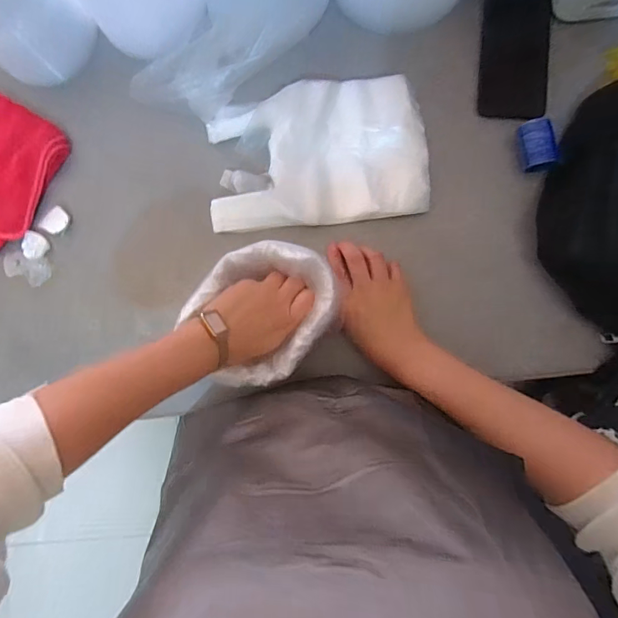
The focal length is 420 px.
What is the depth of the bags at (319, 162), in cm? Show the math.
Opposite edges: (210, 204), (430, 187)
Real span ≈ 26.8 cm
Span in the image = √((430 - 210)² + (204 - 187)²) = 221 px
Distance from the camera = focal length · real span / span in the image = 420 · 26.8 / 221 = 50.9 cm
